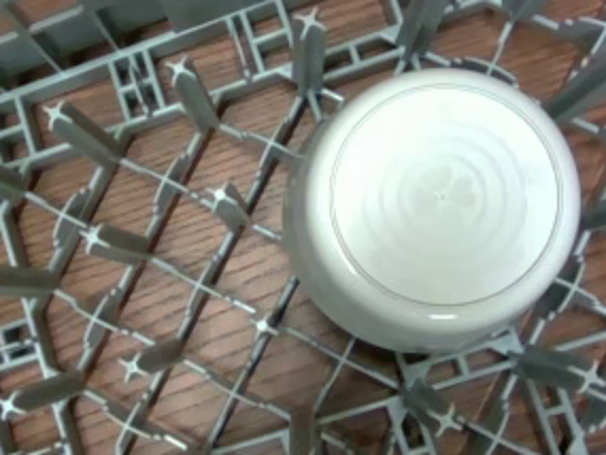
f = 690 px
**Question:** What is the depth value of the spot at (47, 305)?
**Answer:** 34.2 cm.

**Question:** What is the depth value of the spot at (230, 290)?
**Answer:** 34.4 cm.

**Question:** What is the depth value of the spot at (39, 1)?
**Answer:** 29.8 cm.

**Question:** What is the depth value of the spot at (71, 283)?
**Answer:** 34.3 cm.

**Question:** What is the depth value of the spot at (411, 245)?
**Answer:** 25.5 cm.

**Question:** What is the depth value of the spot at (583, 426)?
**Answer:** 32.8 cm.

